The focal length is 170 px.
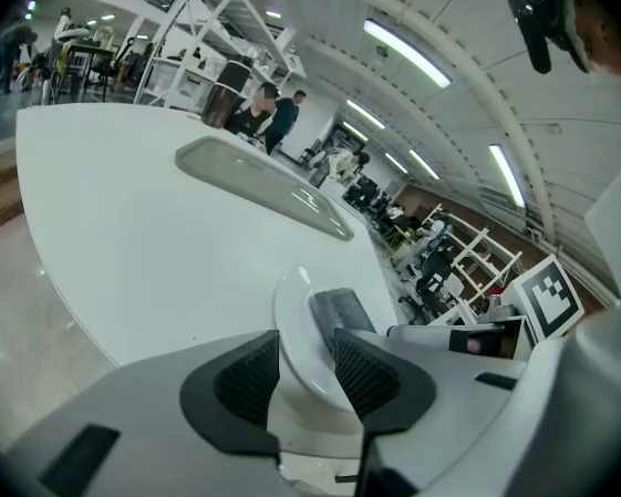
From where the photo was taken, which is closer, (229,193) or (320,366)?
(320,366)

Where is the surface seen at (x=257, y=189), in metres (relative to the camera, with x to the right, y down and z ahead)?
(-0.088, -0.097, 0.261)

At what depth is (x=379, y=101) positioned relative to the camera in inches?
123.88

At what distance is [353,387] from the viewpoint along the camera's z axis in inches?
2.79

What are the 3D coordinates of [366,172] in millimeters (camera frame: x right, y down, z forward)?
(1729, -2335, 4736)

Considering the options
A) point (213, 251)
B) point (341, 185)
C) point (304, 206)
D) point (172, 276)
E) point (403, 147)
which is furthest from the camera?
point (403, 147)

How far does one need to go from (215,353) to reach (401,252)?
449.2 centimetres

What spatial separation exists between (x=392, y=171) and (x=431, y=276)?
149.89 inches

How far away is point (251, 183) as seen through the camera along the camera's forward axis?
26.9 centimetres

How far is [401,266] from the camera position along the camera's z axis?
330.3cm

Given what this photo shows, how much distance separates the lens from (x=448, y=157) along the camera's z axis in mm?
3066

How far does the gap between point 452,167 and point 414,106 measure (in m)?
1.913

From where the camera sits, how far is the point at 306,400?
0.274 feet

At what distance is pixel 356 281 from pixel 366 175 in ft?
17.466

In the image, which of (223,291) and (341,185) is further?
(341,185)

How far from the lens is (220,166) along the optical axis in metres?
0.246

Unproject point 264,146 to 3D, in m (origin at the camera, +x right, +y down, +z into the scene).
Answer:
(-0.444, -0.980, 1.434)

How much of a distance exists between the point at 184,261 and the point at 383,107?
515.7 centimetres

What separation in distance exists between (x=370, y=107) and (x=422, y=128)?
5.429ft

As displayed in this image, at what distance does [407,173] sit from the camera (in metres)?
4.598

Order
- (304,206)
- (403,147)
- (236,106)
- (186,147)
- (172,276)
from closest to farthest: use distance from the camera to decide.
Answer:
(172,276) < (186,147) < (304,206) < (236,106) < (403,147)

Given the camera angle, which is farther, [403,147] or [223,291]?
[403,147]

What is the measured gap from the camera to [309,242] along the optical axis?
0.798ft
